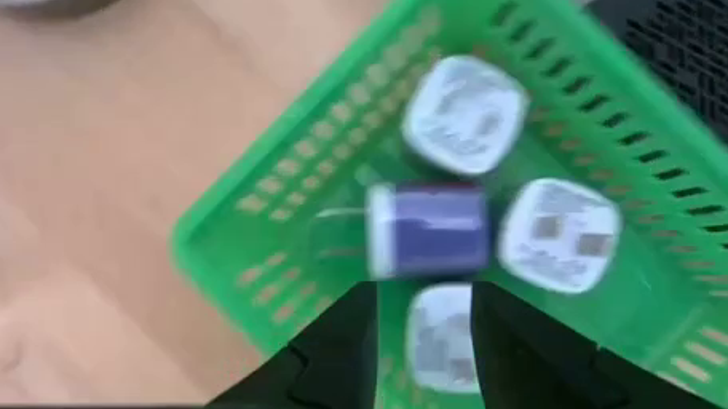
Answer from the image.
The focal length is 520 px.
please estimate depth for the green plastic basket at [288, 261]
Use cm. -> ~17.0 cm
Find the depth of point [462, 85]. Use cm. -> ~14.4 cm
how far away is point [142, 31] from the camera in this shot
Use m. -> ~0.187 m
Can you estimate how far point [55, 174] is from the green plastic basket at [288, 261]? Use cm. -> ~9.3 cm
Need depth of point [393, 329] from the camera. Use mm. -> ~176 mm
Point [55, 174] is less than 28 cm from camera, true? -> yep
